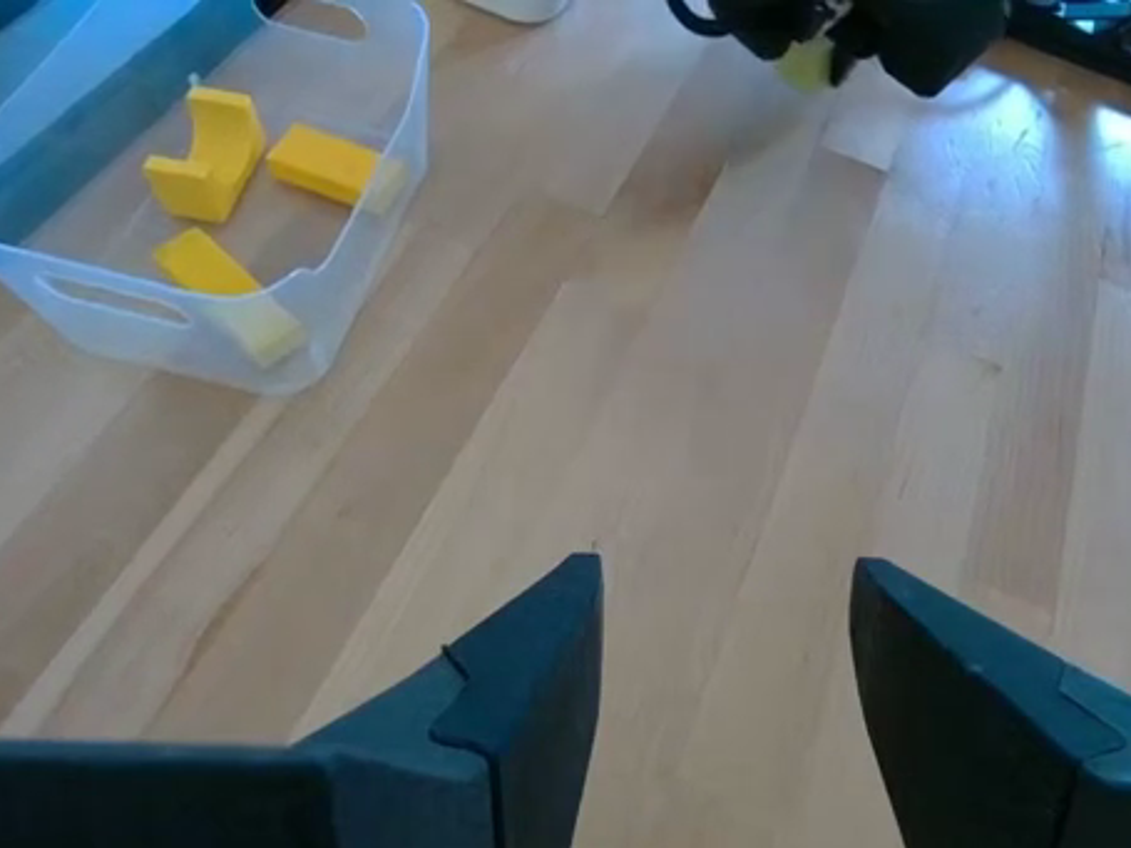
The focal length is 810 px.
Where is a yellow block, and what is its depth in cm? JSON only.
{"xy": [197, 185], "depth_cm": 38.1}
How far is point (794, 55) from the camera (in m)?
0.50
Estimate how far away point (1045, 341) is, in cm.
45.3
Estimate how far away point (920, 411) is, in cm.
41.6
